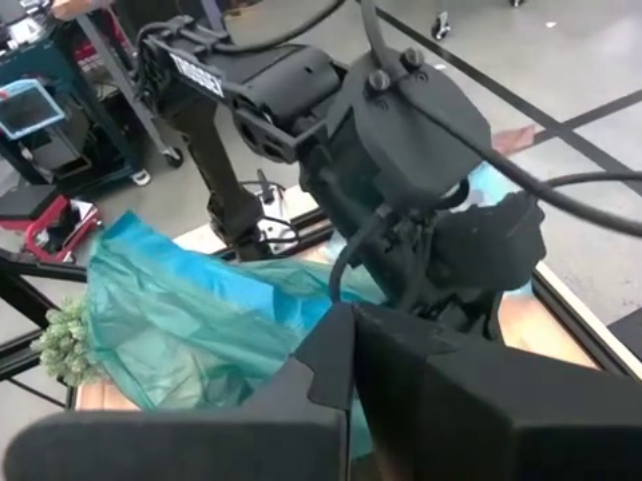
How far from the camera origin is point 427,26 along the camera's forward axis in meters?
3.068

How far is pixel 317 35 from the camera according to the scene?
3.517m

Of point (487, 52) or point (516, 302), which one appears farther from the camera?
point (487, 52)

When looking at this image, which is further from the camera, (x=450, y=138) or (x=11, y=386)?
(x=11, y=386)

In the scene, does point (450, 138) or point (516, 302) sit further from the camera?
point (516, 302)

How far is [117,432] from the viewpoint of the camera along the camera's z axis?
35 mm

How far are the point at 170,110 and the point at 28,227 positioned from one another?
6.822ft

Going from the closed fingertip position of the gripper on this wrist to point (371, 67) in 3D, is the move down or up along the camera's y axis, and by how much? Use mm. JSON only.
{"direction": "up", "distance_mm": 103}

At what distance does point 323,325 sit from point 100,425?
57 mm

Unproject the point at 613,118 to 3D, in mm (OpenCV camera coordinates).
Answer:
(1308, -549, 1964)

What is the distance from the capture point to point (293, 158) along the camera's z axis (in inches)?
10.30

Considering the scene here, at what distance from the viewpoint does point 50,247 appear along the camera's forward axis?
2.194m

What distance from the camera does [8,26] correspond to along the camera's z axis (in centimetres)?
203.2

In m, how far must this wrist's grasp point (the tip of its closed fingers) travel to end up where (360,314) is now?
0.014

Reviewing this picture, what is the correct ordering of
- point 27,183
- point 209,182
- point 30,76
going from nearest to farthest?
point 209,182
point 30,76
point 27,183

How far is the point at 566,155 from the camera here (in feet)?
6.166

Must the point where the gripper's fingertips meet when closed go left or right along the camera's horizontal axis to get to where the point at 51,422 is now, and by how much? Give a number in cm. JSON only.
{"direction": "left", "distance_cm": 3.0}

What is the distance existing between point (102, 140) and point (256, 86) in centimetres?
274.1

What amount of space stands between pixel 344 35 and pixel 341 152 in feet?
11.483

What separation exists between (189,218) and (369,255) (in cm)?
208.0

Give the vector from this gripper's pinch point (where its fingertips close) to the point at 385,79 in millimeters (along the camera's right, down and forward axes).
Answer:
(23, -96, 97)

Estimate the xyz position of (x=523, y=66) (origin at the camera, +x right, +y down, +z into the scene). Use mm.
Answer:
(1134, -980, 2449)

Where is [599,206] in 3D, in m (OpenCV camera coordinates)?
(1.043, -0.128, 1.641)

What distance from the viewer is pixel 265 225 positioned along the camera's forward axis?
83.3 cm

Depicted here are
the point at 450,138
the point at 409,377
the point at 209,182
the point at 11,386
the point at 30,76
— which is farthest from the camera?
the point at 30,76

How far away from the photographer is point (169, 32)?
373 millimetres

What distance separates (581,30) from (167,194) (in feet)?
8.478
